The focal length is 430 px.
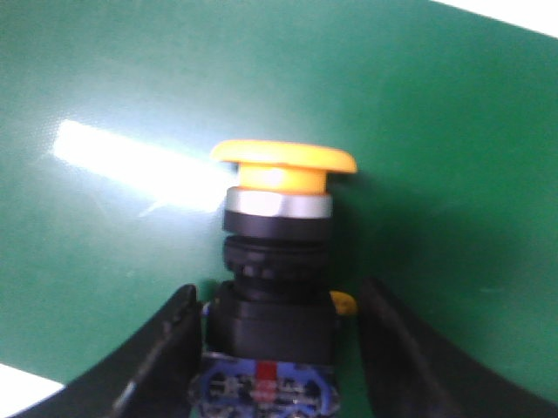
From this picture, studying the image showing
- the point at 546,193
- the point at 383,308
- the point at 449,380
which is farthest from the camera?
the point at 546,193

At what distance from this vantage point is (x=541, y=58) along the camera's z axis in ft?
0.441

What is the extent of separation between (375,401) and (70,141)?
0.116 m

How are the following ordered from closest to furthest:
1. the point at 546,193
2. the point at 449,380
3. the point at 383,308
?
1. the point at 449,380
2. the point at 383,308
3. the point at 546,193

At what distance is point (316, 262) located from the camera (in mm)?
102

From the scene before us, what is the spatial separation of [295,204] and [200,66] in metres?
0.065

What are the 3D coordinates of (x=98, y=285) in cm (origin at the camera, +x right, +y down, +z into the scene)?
(-5.5, 2.7, 13.5)

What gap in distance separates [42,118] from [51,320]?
0.209ft

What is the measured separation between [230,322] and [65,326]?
6.6cm

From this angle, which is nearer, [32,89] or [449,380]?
[449,380]

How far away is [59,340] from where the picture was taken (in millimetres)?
135

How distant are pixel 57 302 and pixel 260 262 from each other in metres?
0.076

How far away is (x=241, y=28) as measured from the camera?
0.137m

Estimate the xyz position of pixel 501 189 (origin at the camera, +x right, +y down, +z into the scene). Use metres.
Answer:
(0.070, -0.003, 0.134)

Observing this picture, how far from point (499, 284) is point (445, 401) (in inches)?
3.25

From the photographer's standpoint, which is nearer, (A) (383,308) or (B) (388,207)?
(A) (383,308)

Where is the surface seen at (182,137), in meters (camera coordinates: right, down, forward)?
(-0.030, -0.020, 0.137)

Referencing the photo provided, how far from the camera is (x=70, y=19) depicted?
139 millimetres

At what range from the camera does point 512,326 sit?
0.435 ft

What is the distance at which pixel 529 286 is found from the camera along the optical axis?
0.133 meters

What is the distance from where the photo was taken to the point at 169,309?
0.097 meters

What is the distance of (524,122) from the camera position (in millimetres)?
134

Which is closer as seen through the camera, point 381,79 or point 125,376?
point 125,376
